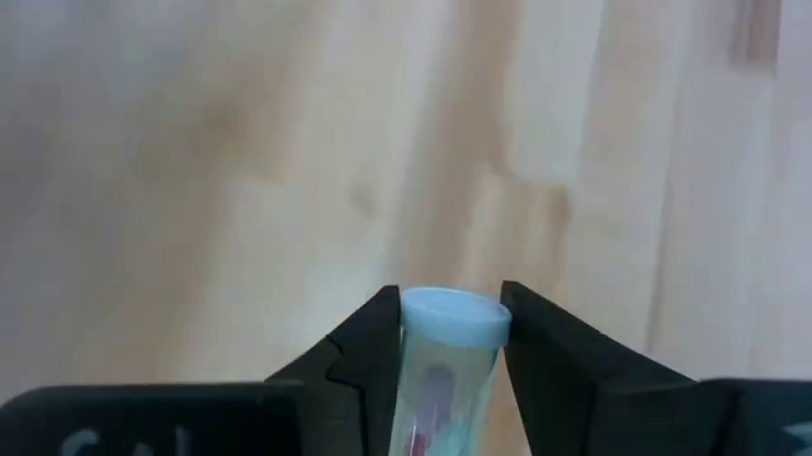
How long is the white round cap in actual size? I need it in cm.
Approx. 2.4 cm

